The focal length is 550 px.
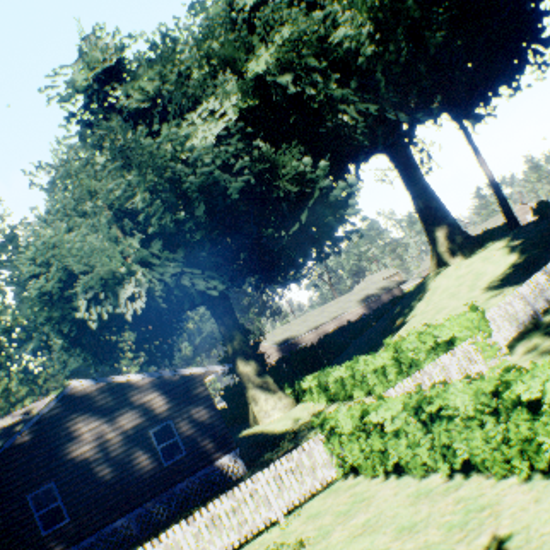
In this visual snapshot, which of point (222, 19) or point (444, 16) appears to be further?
point (444, 16)

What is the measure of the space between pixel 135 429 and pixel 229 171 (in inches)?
513

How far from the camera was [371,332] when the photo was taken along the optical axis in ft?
153

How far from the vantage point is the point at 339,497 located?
14180 millimetres

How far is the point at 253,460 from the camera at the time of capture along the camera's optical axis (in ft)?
85.4

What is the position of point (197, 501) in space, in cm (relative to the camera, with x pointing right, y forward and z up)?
(-322, 2277, -931)

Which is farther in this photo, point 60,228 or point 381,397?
point 60,228

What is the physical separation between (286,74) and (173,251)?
11807 mm

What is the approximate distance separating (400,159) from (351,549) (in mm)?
32897

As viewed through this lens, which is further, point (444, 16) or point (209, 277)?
point (444, 16)

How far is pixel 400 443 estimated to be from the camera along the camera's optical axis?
1243cm

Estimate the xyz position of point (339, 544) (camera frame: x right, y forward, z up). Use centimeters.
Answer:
(129, 1127, -546)

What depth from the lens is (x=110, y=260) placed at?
29.8 m

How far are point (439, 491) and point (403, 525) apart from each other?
121cm

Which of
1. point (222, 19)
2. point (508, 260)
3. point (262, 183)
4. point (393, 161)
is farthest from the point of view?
point (393, 161)

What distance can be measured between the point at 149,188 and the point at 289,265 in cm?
1281

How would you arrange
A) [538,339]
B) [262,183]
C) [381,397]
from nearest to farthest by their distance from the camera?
[381,397] < [538,339] < [262,183]

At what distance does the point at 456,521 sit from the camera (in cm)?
961

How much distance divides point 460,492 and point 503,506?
1464mm

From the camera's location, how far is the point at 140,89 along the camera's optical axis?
30.5m

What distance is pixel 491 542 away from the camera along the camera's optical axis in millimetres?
8396

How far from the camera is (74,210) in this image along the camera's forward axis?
31226 millimetres

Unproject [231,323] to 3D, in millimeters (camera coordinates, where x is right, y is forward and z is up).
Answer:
(-2840, 35418, -3114)
